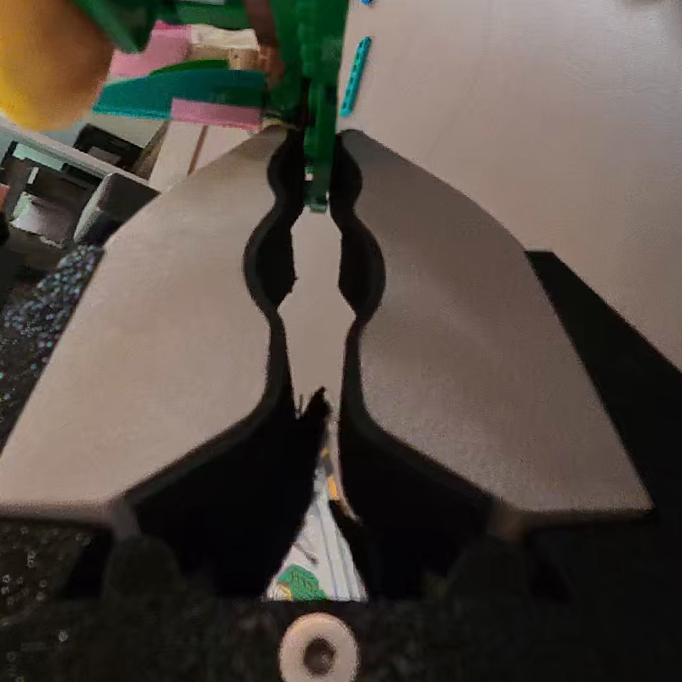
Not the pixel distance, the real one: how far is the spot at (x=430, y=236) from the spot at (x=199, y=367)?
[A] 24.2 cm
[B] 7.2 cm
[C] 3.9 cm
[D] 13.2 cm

[C] 3.9 cm

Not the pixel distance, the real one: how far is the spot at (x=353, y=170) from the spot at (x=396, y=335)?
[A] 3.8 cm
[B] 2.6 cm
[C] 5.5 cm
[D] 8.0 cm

[A] 3.8 cm

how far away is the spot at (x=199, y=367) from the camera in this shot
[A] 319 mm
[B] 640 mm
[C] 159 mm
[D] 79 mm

[D] 79 mm

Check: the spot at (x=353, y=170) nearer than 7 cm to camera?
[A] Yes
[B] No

[B] No

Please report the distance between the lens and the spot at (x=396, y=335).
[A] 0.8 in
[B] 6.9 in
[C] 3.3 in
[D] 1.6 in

[C] 3.3 in

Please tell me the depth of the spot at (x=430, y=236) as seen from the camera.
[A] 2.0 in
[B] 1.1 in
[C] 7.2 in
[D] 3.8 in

[D] 3.8 in

